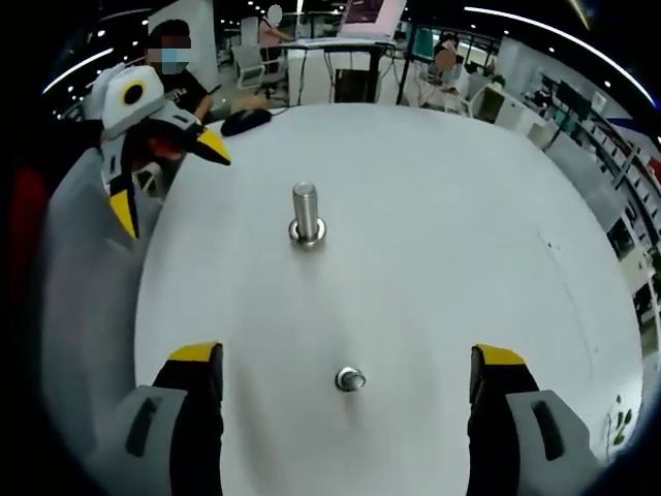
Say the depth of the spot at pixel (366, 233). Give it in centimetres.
Approx. 22.6 cm

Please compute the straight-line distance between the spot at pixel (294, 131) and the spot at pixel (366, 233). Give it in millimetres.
Approx. 258 mm

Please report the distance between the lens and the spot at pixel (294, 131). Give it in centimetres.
Approx. 35.0 cm

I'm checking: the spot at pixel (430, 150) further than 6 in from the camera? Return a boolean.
True

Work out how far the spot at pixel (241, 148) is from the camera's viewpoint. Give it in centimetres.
Approx. 31.9 cm

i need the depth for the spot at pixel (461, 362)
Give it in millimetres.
Approx. 154 mm

